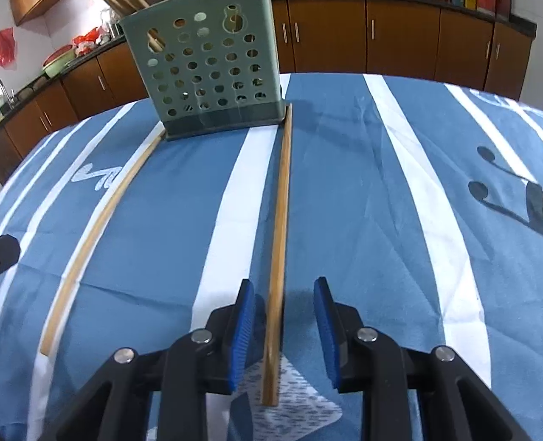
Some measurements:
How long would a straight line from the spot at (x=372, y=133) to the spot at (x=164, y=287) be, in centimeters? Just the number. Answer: 20.8
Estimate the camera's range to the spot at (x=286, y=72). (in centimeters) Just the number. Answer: 122.0
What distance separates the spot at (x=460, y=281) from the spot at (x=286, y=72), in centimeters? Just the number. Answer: 137.3
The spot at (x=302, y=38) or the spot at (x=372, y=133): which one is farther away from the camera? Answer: spot at (x=302, y=38)
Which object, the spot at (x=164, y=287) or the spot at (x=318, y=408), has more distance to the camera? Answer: spot at (x=164, y=287)
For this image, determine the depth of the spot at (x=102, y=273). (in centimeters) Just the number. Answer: 15.6
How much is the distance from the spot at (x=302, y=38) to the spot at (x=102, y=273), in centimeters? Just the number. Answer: 133.1
